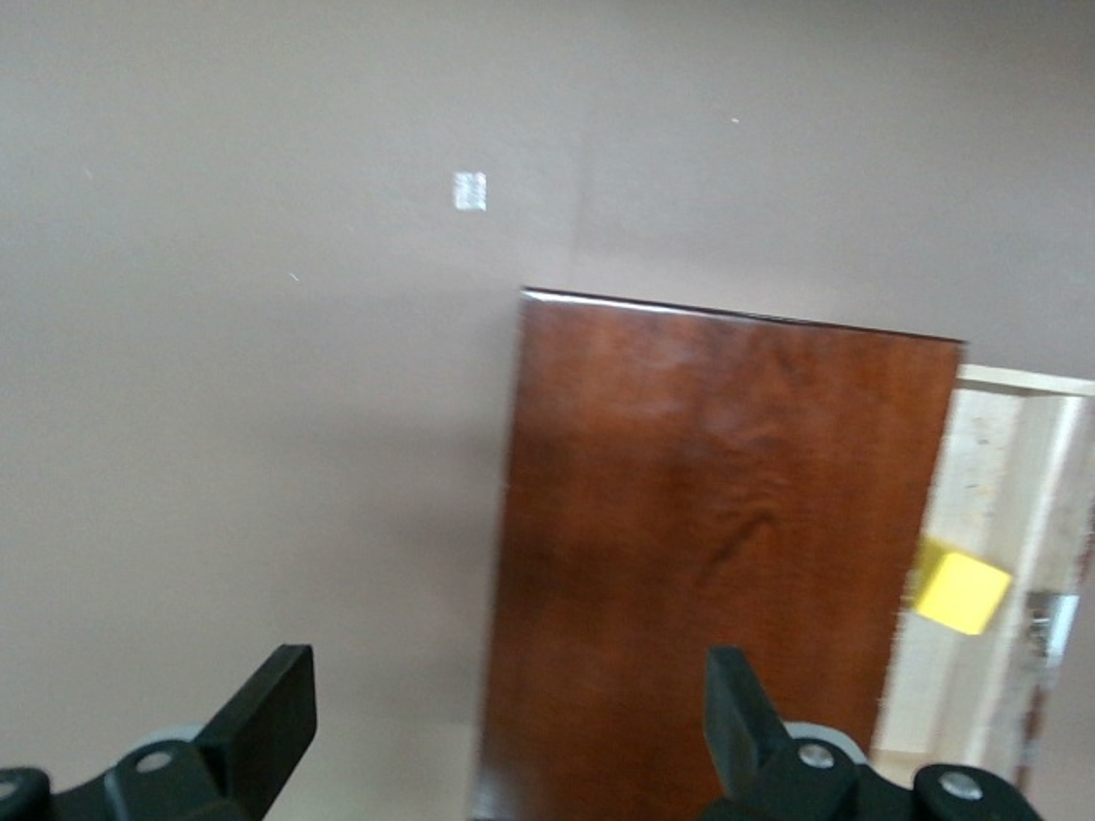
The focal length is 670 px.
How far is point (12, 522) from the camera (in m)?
0.602
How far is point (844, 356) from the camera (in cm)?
37.7
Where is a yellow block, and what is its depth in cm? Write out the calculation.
Pixel: (960, 590)
Edges: (940, 621), (969, 556)
Span in pixels = √((969 − 940)² + (621 − 556)²) = 71 px
Real span ≈ 4.9 cm
Distance from the camera = focal length × real span ÷ span in pixels = 670 × 4.9 ÷ 71 = 46.2 cm
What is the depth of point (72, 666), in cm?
62.9
